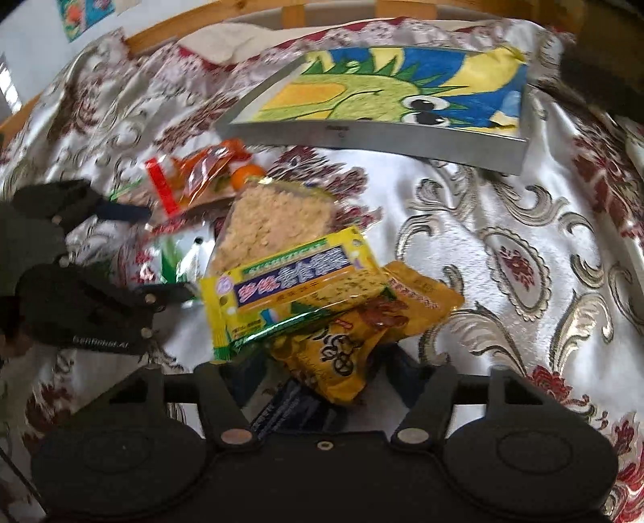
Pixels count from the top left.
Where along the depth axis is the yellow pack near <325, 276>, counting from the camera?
~17.4 cm.
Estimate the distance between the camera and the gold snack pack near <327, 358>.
~14.7 cm.
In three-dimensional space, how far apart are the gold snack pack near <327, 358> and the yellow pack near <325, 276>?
~4.9 cm.
